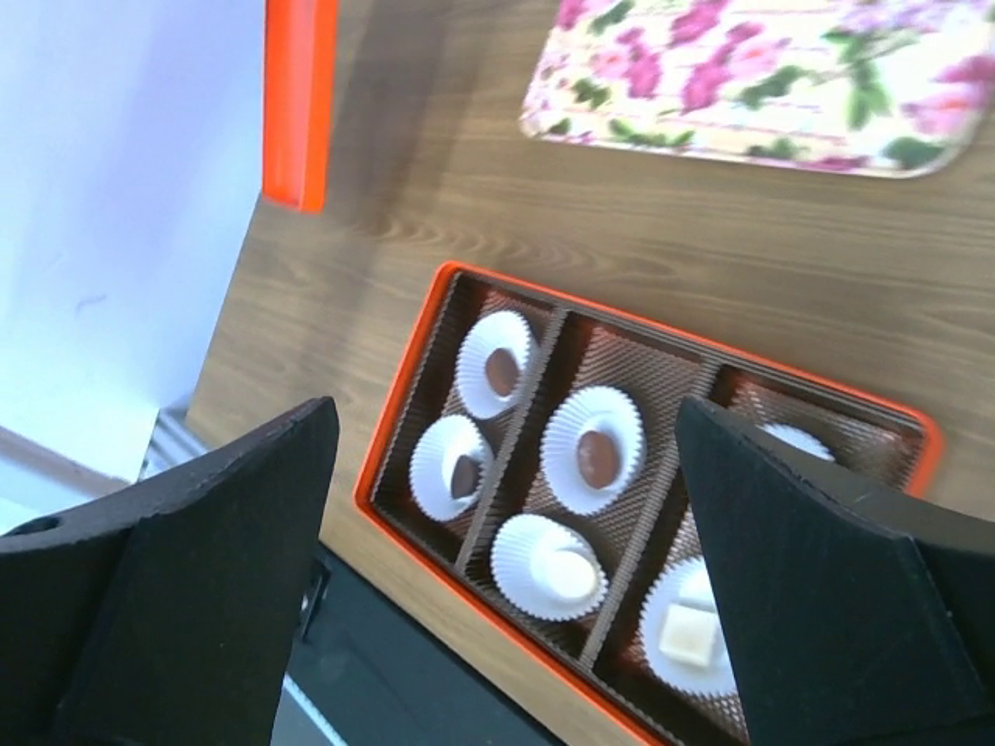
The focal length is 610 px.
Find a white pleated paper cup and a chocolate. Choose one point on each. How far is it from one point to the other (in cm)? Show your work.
White pleated paper cup: pixel (454, 435), depth ≈ 45.8 cm
Chocolate: pixel (599, 462), depth ≈ 38.9 cm
Offset across the image ≈ 9.8 cm
Depth offset = 45.8 - 38.9 = 6.9 cm
Distance = √(offset across the image² + depth offset²) = √(9.8² + 6.9²) = 12.0 cm
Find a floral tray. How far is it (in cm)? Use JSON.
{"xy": [848, 86], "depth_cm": 34.8}
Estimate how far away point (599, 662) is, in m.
0.342
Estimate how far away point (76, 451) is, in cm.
74.0
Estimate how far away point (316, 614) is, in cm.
54.5
